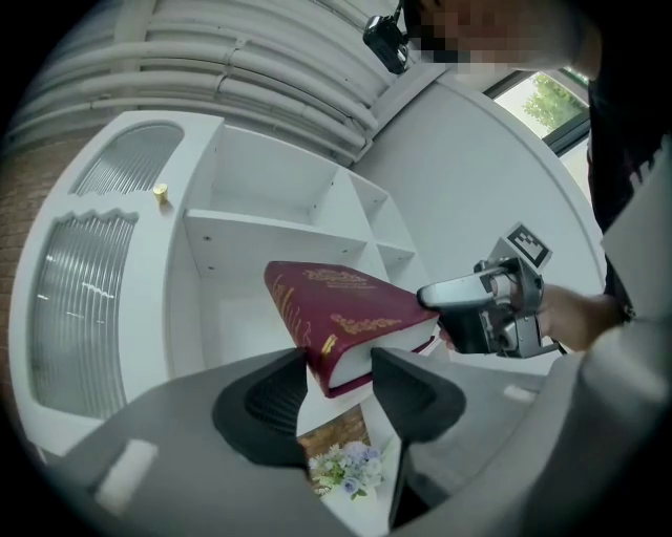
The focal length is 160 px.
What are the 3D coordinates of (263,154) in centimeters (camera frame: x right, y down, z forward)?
(-21.8, -33.4, 37.9)

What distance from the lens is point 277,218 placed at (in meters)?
0.541

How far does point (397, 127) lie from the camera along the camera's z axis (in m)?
0.915

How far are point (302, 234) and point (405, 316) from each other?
0.783 feet

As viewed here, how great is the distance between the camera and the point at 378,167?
1.066 m

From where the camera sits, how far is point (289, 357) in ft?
0.296

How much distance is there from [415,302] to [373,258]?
0.255 meters

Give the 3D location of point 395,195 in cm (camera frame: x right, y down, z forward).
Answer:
(38.5, -49.0, 97.1)

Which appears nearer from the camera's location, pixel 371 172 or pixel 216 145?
pixel 216 145

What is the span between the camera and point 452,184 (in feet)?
2.283

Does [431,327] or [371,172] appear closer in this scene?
[431,327]

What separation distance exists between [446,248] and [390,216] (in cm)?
37.0

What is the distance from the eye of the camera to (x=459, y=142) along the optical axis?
24.61 inches

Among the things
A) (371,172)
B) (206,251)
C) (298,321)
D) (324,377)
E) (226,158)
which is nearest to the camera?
(324,377)

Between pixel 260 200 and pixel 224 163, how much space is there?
0.186m

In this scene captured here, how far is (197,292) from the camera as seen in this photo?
29.5 centimetres

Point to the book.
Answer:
(352, 314)

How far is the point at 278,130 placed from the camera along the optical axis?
78.9 cm
